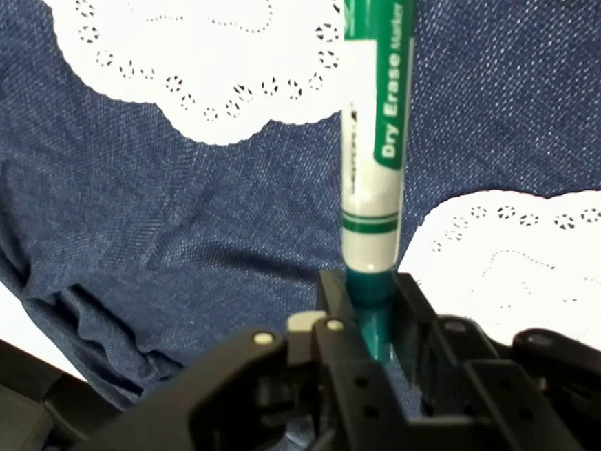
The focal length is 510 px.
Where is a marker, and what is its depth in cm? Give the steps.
Position in the image: (372, 158)
Edges: (340, 180), (402, 182)
Span in pixels = sqrt((402 - 340)**2 + (182 - 180)**2) = 62 px
Real span ~ 1.8 cm
Depth = focal length * real span / span in pixels = 510 * 1.8 / 62 = 14.8 cm
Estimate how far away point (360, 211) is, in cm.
14.7
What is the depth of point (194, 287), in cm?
56.5
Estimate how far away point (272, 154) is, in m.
0.369
